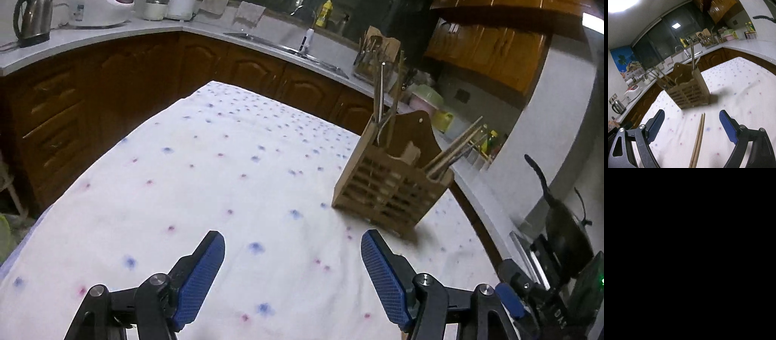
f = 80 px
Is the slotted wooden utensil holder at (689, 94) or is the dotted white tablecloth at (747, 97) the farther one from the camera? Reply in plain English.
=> The slotted wooden utensil holder, I'd say.
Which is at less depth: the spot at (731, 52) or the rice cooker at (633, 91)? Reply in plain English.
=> The spot at (731, 52) is the nearer one.
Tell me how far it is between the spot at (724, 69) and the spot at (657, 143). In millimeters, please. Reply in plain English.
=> Just about 530 millimeters.
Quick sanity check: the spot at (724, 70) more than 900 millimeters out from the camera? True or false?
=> False
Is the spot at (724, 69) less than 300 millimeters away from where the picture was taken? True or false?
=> False
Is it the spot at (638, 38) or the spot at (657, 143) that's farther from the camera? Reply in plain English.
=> The more distant is the spot at (638, 38).
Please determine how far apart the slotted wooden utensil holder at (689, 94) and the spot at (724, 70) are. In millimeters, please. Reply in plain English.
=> My estimate is 294 millimeters.
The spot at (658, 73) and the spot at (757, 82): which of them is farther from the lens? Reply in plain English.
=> Probably the spot at (658, 73).
